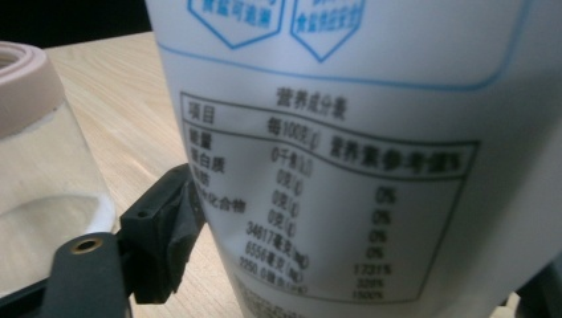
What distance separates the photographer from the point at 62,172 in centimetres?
12.4

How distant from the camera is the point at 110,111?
287 mm

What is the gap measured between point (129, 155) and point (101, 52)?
31.1 centimetres

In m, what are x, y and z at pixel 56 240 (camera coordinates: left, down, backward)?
(0.100, 0.036, -0.127)

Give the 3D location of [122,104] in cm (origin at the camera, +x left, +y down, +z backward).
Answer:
(16.6, -5.8, -30.1)

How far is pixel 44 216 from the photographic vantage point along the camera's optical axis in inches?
4.73

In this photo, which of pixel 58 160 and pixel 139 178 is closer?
pixel 58 160

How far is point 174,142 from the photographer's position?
240mm

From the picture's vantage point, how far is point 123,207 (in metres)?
0.179

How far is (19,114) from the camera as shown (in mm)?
101

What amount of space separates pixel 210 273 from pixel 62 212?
71 millimetres

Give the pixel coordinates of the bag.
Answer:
[371, 159]

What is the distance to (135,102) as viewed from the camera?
303 millimetres

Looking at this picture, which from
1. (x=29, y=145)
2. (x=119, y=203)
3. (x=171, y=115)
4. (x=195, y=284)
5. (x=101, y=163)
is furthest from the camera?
(x=171, y=115)

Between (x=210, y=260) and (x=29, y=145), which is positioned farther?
(x=210, y=260)

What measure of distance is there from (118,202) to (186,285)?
0.082m

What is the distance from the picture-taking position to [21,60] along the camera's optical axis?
0.113 metres
